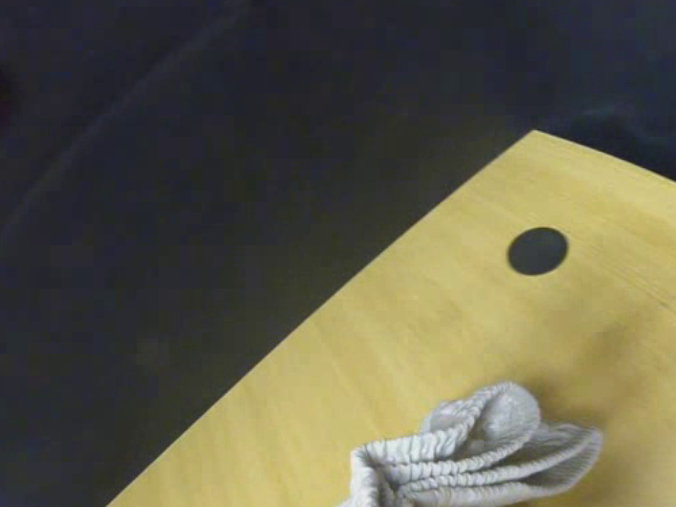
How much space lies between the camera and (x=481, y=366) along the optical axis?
279mm

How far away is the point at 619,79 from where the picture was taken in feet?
1.332

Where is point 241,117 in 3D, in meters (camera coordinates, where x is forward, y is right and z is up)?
(0.337, -0.079, 0.129)

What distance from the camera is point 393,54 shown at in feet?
1.160

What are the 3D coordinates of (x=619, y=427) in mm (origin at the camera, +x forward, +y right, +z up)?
(190, 161, -106)

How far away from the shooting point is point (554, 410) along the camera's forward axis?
8.81 inches

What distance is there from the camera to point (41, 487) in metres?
0.385

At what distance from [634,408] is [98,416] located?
500 millimetres

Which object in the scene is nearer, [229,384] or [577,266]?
[577,266]

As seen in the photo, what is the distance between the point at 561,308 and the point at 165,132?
332mm

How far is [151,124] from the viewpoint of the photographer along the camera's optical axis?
1.002ft

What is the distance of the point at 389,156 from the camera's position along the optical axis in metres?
0.414

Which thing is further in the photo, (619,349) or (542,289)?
(542,289)

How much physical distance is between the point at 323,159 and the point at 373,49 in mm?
124

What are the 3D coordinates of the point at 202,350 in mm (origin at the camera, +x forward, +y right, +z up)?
(421, -141, -108)

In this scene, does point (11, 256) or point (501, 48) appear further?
point (501, 48)

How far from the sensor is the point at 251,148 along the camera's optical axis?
35.7cm

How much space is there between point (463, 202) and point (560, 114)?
187mm

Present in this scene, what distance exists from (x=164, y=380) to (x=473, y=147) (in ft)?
1.408

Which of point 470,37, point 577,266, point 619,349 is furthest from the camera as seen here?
point 470,37

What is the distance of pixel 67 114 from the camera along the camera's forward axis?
0.267 metres

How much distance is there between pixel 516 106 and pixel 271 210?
0.958 feet

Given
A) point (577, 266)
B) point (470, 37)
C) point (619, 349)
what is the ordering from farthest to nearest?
point (470, 37) > point (577, 266) > point (619, 349)
